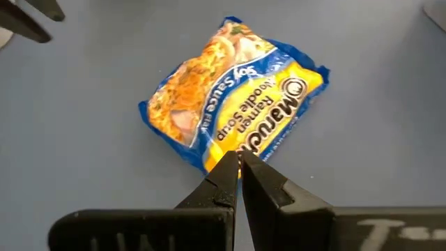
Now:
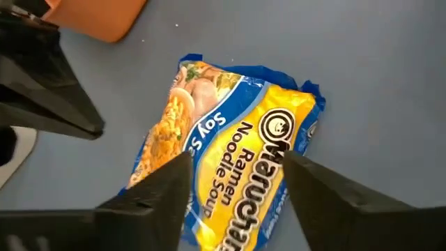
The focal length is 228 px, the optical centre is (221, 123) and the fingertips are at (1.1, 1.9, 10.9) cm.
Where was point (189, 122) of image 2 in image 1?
[226, 65]
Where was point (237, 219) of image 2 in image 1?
[246, 145]
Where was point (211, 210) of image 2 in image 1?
[225, 135]
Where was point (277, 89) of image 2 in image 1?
[298, 65]
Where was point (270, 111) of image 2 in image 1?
[292, 77]
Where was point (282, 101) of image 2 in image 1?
[302, 73]
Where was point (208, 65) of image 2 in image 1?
[251, 30]
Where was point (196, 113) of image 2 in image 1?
[234, 60]
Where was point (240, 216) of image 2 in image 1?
[248, 143]
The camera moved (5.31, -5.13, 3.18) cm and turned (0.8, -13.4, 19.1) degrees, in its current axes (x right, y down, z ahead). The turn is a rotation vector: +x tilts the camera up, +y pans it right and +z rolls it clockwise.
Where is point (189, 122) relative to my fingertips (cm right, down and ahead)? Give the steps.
Match in image 1: (226, 65)
Lens distortion: small
With the camera's turn undone = (226, 65) rotated by (-0.8, 13.4, -19.1) degrees = (260, 60)
Shift in x = 260 − 189 = 71 px
Pixels from centre = 260 − 221 = 39 px
Depth = (focal length × move right − pixels from centre × move ahead) / shift = (228 × 5.31 − 39 × 3.18) / 71 = (1210.68 − 124.02) / 71 = 1086.66 / 71 = 15.3 cm
Right of the camera = (x − centre x) × depth / focal length = (189 − 221) × 15.3 / 228 = -2.1 cm
Down from the camera = (y − centre y) × depth / focal length = (122 − 123) × 15.3 / 228 = -0.1 cm
From the fingertips = (right, down, depth) − fingertips = (-2.1, -0.1, 15.3) − (1.1, 1.9, 10.9) = (-3.2, -2.0, 4.4) cm
Is that point where the fingertips would close? no
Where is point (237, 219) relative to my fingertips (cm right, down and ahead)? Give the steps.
Match in image 1: (246, 145)
Lens distortion: small
With the camera's turn undone = (246, 145) rotated by (-0.8, 13.4, -19.1) degrees = (308, 130)
Shift in y = 130 − 219 = -89 px
Pixels from centre = 130 − 123 = 7 px
Depth = (focal length × move down − pixels from centre × move ahead) / shift = (228 × (-5.13) − 7 × 3.18) / (-89) = (-1169.64 − 22.26) / (-89) = -1191.9 / (-89) = 13.4 cm
Right of the camera = (x − centre x) × depth / focal length = (237 − 221) × 13.4 / 228 = 0.9 cm
Down from the camera = (y − centre y) × depth / focal length = (219 − 123) × 13.4 / 228 = 5.6 cm
From the fingertips = (right, down, depth) − fingertips = (0.9, 5.6, 13.4) − (1.1, 1.9, 10.9) = (-0.2, 3.7, 2.5) cm
Is that point where the fingertips would close? no
